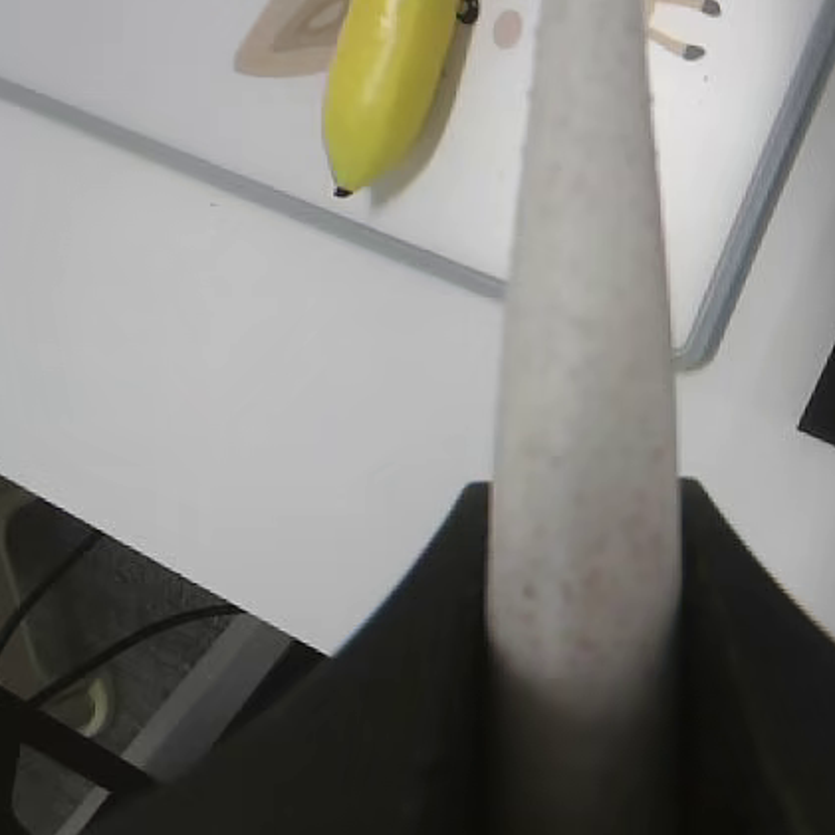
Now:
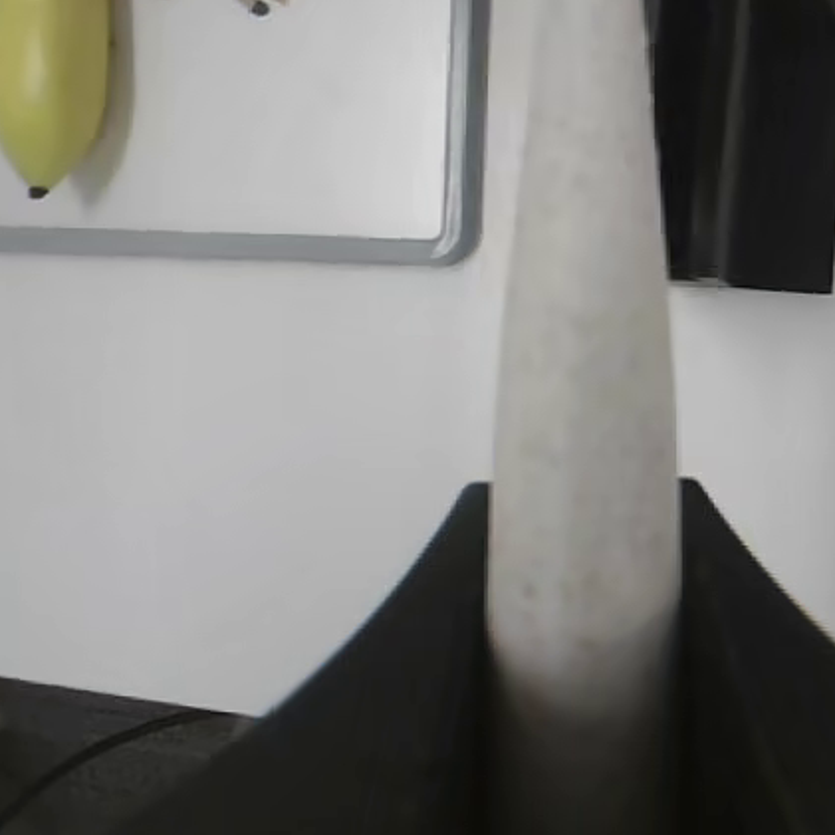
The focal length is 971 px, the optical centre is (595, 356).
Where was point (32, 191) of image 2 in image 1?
[338, 190]
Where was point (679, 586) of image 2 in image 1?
on the gripper
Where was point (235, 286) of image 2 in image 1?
[477, 320]
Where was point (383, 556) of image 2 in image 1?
hidden
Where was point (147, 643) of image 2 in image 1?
[302, 591]
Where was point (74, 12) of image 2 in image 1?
[424, 47]
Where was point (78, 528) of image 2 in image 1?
[273, 473]
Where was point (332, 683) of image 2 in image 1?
on the gripper
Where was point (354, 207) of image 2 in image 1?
hidden
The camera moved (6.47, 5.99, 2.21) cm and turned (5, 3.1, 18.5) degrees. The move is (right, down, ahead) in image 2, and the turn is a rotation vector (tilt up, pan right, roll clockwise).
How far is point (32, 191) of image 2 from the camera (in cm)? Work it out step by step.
Match in image 1: (338, 190)
Lens distortion: small
Without the rotation = (338, 190) rotated by (-5, -3.1, -18.5) degrees = (257, 372)
Shift in x = 257 - 32 = 225 px
Pixels from centre = 257 - 595 = -338 px
Depth = (focal length * move right - pixels from centre * move ahead) / shift = (971 * 6.47 - (-338) * 2.21) / 225 = (6282.37 - (-746.98)) / 225 = 7029.35 / 225 = 31.2 cm
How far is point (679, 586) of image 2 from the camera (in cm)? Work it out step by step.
Match in image 1: it moves with the camera, so can't triangulate
Depth by eye ≈ 9.2 cm
